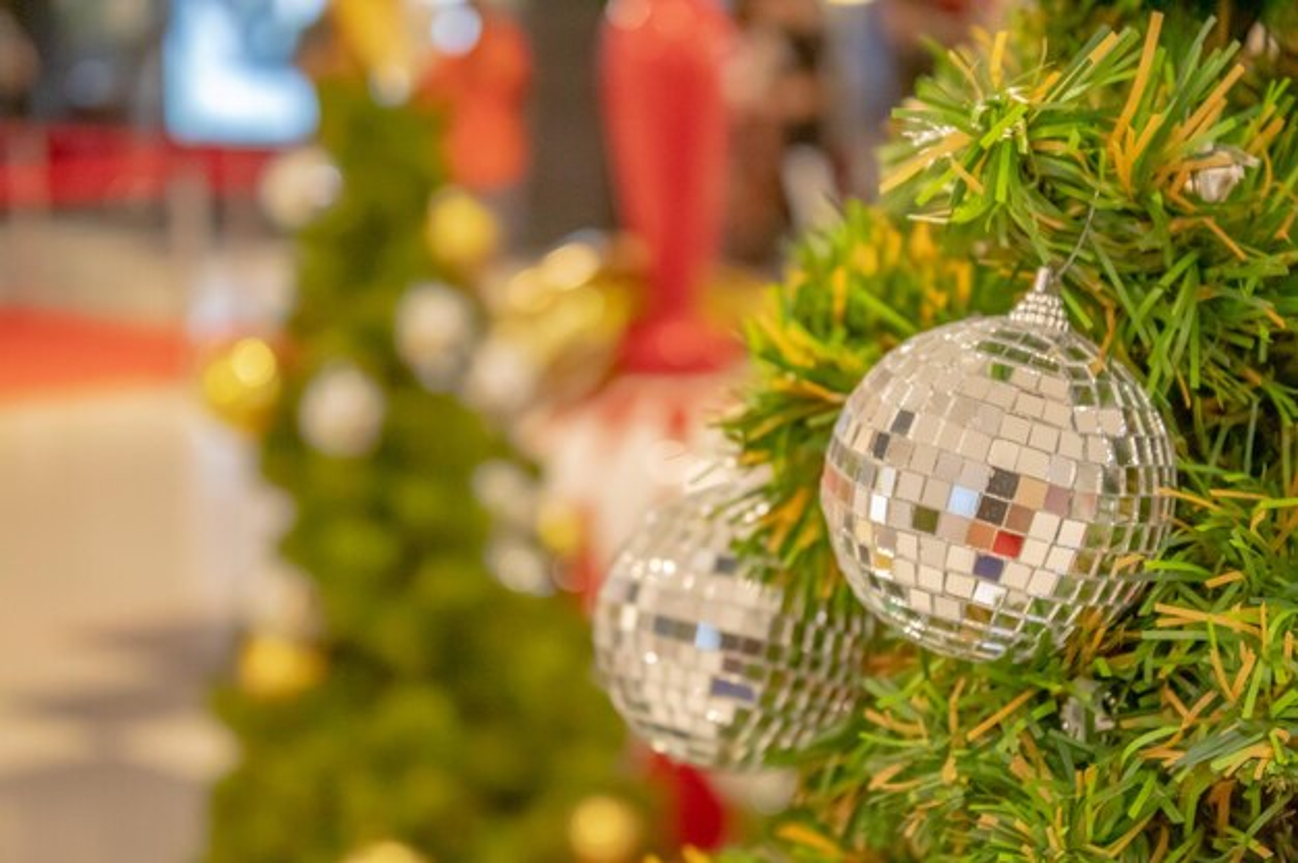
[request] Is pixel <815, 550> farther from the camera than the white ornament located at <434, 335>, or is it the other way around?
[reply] white ornament located at <434, 335>
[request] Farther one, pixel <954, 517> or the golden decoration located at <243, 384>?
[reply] golden decoration located at <243, 384>
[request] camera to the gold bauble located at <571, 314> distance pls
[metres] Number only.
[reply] 2.11
